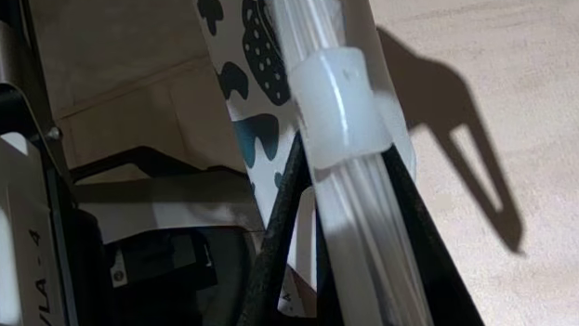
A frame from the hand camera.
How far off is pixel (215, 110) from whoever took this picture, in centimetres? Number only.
107.0
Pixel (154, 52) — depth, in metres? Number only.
1.142
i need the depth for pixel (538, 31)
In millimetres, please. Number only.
233
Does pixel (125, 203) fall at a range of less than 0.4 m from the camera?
No
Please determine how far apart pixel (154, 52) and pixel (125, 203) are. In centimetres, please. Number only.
44.3
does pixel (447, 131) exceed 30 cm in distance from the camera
No
